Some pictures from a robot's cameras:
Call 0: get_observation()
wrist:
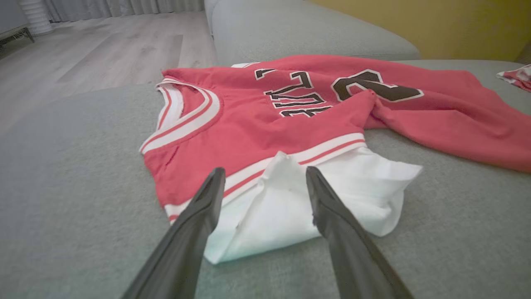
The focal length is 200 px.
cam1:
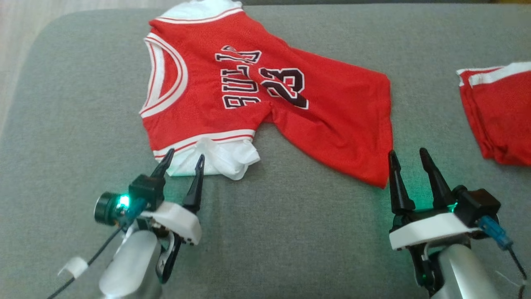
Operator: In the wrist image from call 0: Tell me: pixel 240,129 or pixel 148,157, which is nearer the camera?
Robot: Pixel 148,157.
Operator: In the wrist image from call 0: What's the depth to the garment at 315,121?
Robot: 17.9 cm.
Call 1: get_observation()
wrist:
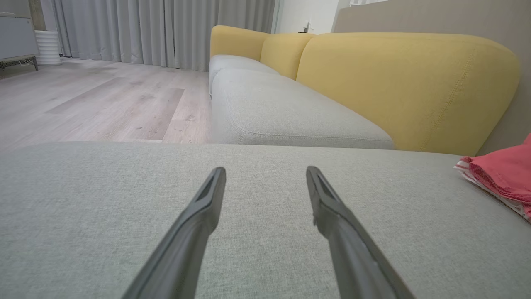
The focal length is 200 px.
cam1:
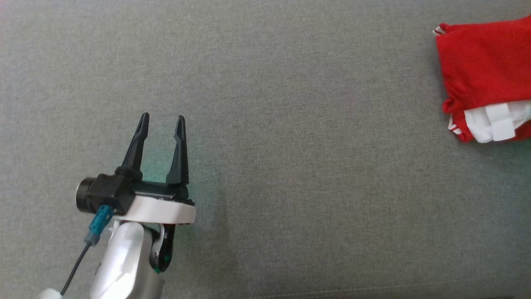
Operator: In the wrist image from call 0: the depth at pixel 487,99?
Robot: 21.2 cm.
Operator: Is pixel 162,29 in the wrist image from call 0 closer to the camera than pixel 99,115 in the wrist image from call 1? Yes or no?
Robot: No.
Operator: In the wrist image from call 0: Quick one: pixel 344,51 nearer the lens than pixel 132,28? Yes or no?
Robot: Yes.
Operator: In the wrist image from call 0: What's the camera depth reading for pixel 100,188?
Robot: 14.7 cm.
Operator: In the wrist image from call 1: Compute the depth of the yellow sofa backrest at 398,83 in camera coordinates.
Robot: 69.8 cm.
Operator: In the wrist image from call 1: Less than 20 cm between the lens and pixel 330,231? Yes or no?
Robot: Yes.
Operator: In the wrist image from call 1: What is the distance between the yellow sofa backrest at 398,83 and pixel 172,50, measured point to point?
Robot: 318.6 cm.
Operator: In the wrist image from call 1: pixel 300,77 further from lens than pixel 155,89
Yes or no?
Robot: No.
